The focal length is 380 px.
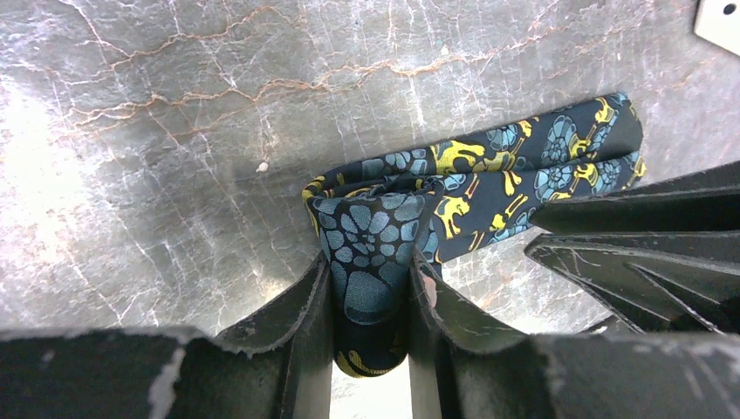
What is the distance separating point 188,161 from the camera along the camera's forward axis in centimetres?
13.5

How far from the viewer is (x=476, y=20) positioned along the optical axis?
0.192m

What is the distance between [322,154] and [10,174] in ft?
0.328

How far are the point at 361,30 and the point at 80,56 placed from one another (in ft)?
0.329

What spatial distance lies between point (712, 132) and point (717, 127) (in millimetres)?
14

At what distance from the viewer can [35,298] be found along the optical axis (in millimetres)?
119

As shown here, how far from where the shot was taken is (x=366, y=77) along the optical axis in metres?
0.166

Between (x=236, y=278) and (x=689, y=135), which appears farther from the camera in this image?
(x=689, y=135)

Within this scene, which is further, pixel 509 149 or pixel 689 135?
pixel 689 135

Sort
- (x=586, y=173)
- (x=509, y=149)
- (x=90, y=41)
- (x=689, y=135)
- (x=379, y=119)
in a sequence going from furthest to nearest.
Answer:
(x=689, y=135)
(x=586, y=173)
(x=509, y=149)
(x=379, y=119)
(x=90, y=41)

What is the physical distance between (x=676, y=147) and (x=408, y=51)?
0.327 m

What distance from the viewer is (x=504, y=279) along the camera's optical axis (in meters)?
0.251

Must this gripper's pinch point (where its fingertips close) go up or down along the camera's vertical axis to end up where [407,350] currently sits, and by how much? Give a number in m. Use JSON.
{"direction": "down", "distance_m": 0.028}

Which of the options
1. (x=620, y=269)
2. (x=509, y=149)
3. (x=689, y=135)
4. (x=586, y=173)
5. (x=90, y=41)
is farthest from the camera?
(x=689, y=135)

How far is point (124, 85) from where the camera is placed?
12.0 centimetres

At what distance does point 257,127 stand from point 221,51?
0.095 feet

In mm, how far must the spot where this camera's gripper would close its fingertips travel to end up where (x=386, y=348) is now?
39

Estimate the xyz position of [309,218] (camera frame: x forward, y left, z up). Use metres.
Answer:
(0.165, 0.029, -0.004)

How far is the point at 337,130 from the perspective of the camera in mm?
163

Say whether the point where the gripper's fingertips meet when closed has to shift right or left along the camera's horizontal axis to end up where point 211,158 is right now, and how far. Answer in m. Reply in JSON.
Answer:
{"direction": "left", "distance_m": 0.059}

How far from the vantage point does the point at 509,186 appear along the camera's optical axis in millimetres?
215

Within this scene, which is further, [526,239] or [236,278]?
[526,239]

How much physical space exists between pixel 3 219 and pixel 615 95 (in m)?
0.322

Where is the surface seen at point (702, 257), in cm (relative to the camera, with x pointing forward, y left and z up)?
(12.2, -10.7, -1.5)

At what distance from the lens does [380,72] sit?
0.555ft

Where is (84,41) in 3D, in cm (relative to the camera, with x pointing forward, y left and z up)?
(11.3, 8.8, 5.1)

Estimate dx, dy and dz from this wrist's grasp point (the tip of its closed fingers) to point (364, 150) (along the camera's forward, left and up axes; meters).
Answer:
(0.023, 0.003, 0.046)
